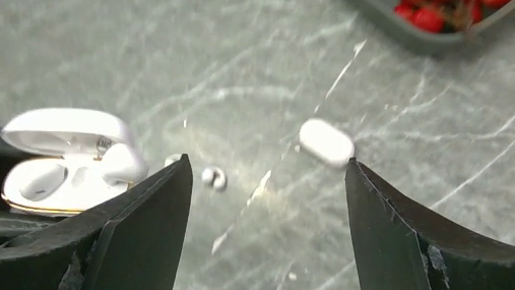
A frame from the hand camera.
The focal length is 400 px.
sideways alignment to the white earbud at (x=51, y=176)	left 9cm
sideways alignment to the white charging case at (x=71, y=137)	left 8cm
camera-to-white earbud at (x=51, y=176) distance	16cm
